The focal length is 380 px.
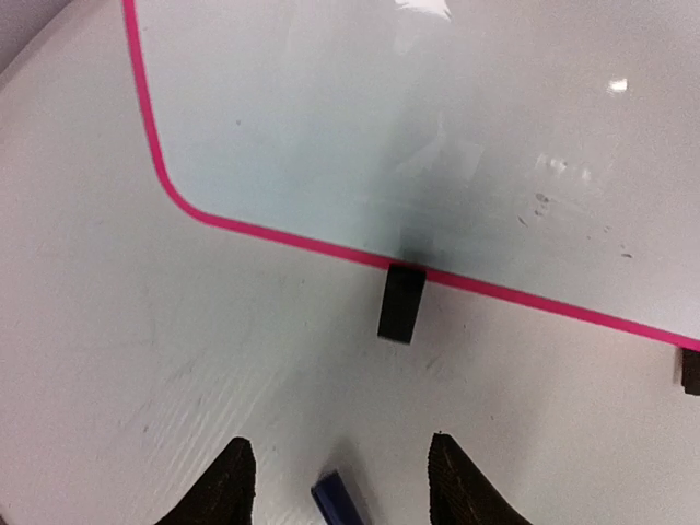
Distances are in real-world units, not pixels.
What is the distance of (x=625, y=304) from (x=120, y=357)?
0.230m

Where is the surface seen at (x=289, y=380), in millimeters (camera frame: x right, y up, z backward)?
(-22, -50, -155)

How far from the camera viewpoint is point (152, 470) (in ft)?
0.479

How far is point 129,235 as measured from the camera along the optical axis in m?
0.185

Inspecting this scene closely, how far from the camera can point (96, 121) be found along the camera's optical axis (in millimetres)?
219

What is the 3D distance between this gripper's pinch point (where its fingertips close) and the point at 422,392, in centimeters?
6.3

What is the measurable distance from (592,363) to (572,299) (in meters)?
0.044

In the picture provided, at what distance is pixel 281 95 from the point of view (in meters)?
0.109

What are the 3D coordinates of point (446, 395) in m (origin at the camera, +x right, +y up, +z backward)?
(0.044, -0.055, -0.146)

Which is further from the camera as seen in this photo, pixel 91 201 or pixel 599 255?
pixel 91 201

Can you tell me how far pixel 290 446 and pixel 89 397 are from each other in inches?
4.41

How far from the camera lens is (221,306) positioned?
0.550 feet

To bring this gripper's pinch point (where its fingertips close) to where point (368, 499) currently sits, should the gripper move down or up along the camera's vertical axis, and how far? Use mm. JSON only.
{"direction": "down", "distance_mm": 47}

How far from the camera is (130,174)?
19.9 cm

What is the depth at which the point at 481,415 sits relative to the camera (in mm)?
142

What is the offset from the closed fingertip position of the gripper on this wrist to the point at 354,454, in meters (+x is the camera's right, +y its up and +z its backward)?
(0.003, -0.028, -0.049)

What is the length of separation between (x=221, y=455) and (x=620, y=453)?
17.1 centimetres

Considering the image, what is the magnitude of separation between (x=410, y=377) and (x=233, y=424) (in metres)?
0.079

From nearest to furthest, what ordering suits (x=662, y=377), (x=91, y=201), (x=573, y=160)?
(x=573, y=160)
(x=662, y=377)
(x=91, y=201)

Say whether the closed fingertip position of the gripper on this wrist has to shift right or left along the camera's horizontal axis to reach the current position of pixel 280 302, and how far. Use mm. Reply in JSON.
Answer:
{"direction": "left", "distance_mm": 29}

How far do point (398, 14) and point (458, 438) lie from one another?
153mm

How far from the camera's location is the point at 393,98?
3.94 inches

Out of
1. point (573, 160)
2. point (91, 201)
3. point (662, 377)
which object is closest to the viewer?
point (573, 160)

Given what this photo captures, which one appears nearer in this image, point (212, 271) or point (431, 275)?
point (431, 275)

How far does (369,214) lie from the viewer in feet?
0.431

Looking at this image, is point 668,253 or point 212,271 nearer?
point 668,253

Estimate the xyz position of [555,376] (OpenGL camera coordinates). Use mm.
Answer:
(94, -50, -143)
